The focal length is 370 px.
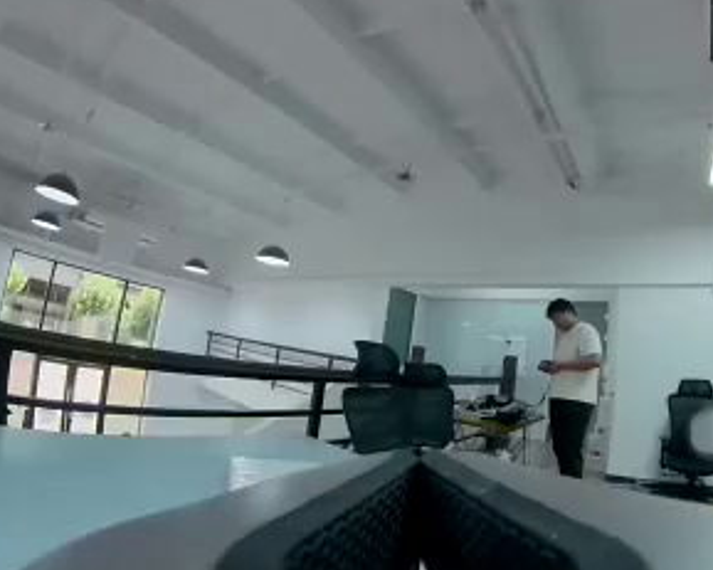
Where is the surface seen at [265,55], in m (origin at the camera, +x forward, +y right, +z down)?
(3.359, -0.969, -2.272)

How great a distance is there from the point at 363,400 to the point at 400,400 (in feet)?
1.017

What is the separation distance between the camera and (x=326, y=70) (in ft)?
11.333

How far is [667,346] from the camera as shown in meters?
3.065

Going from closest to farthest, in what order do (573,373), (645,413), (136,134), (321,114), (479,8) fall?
(479,8)
(573,373)
(645,413)
(321,114)
(136,134)

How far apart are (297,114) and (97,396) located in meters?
7.205

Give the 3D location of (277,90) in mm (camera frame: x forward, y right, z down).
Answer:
(3840, -919, -2142)

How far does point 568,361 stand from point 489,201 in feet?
9.559

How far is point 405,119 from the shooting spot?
4013mm

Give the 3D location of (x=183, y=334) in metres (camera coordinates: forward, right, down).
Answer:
(7.418, -3.537, 1.011)

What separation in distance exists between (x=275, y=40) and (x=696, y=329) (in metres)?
5.124

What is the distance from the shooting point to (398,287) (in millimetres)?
6160

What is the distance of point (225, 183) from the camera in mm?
6204

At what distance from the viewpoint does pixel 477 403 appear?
2793 mm

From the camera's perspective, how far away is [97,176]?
6.179 meters

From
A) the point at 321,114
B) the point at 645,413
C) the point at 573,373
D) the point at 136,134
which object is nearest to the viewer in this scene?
the point at 573,373

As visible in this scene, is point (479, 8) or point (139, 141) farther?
point (139, 141)

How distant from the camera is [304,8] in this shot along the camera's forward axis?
2.420 meters

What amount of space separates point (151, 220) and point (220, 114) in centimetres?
326.8

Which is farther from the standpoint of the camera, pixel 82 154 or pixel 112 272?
pixel 112 272

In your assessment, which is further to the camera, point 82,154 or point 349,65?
point 82,154

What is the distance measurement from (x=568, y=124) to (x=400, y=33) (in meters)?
1.767

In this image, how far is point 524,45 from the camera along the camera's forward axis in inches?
86.06
